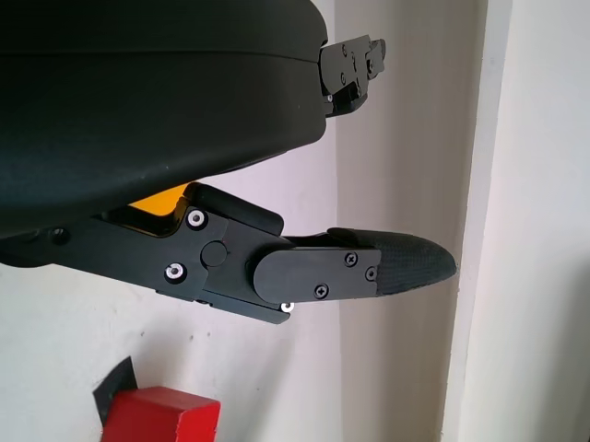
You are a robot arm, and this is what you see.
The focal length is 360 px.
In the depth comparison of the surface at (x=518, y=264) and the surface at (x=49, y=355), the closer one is the surface at (x=49, y=355).
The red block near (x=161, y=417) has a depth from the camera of 0.18 m.
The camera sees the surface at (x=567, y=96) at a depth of 0.43 m.
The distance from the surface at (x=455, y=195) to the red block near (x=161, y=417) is 0.45 m.
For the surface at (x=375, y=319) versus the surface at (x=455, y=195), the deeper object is the surface at (x=375, y=319).
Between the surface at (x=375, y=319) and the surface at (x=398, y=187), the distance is 0.22 m.
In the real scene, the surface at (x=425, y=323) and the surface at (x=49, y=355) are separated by 0.53 m, point to point.
